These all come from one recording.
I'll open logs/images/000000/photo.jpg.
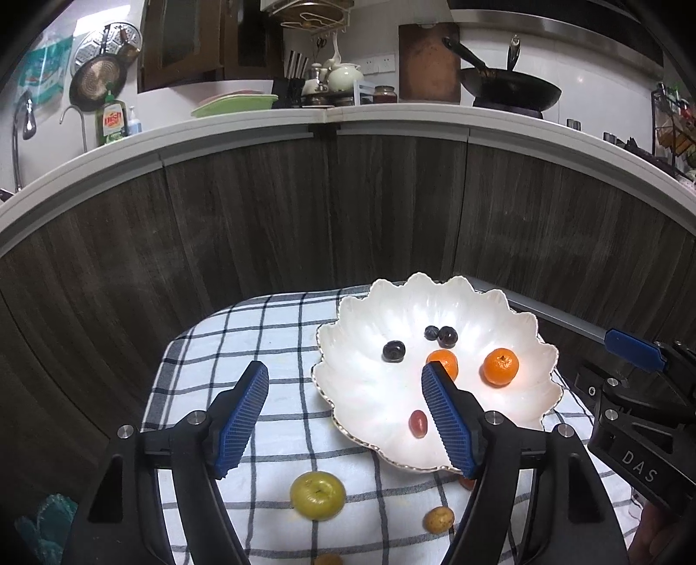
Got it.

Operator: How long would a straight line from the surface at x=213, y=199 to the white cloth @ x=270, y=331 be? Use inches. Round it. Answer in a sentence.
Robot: In the real scene, the surface at x=213, y=199 and the white cloth @ x=270, y=331 are separated by 12 in, point to point.
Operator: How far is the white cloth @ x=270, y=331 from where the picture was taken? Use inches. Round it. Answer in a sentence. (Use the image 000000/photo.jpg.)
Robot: The camera is separated from the white cloth @ x=270, y=331 by 16 in.
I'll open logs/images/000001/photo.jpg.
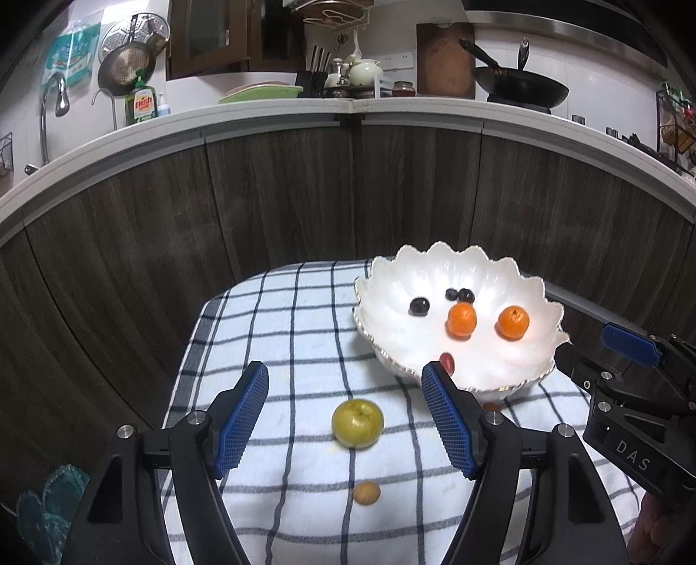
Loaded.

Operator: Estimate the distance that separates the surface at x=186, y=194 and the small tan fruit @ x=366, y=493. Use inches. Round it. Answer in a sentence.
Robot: distance from the surface at x=186, y=194 to the small tan fruit @ x=366, y=493 is roughly 21 in
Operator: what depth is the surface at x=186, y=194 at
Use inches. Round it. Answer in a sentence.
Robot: The surface at x=186, y=194 appears at a camera distance of 17 in.
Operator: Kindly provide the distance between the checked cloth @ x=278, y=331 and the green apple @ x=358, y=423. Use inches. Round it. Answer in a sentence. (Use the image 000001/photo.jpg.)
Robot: The green apple @ x=358, y=423 lies at a distance from the checked cloth @ x=278, y=331 of about 8 in.
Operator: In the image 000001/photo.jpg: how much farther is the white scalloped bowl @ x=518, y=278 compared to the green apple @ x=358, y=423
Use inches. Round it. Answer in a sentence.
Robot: The depth of the white scalloped bowl @ x=518, y=278 minus the depth of the green apple @ x=358, y=423 comes out to 5 in.
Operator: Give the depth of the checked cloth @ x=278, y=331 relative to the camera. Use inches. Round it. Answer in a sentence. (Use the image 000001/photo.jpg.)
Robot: The camera sees the checked cloth @ x=278, y=331 at a depth of 14 in.
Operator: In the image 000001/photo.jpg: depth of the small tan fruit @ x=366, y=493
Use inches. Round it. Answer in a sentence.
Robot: The small tan fruit @ x=366, y=493 lies at roughly 7 in from the camera.
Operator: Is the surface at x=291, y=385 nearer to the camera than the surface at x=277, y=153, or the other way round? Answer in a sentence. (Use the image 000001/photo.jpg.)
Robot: Of the surface at x=277, y=153 and the surface at x=291, y=385, the camera is closer to the surface at x=291, y=385.
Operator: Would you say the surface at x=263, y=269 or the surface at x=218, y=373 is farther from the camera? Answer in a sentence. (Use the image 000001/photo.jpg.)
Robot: Between the surface at x=263, y=269 and the surface at x=218, y=373, the more distant from the lens is the surface at x=263, y=269.
